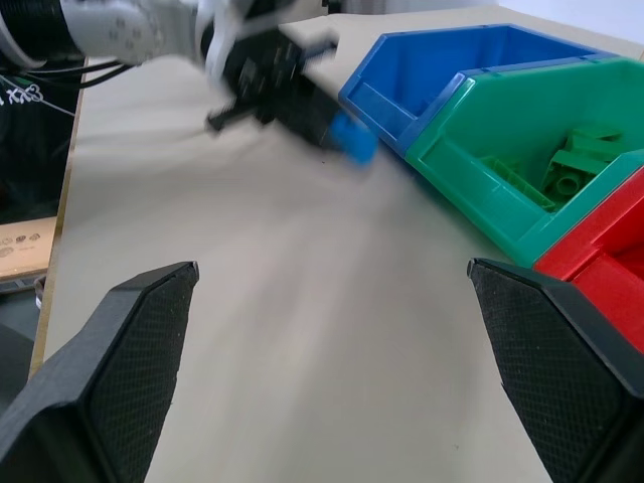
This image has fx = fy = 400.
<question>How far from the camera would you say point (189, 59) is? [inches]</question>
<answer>Close to 12.3 inches.</answer>
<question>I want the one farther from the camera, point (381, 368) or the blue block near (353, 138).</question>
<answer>The blue block near (353, 138) is further away.</answer>
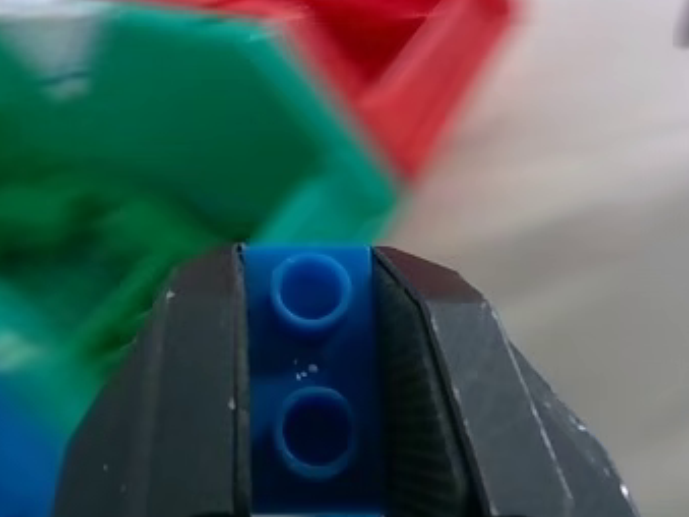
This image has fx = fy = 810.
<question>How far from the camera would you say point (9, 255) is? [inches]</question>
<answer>Close to 10.0 inches.</answer>
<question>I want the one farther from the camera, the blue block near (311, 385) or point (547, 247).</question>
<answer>Point (547, 247) is further away.</answer>
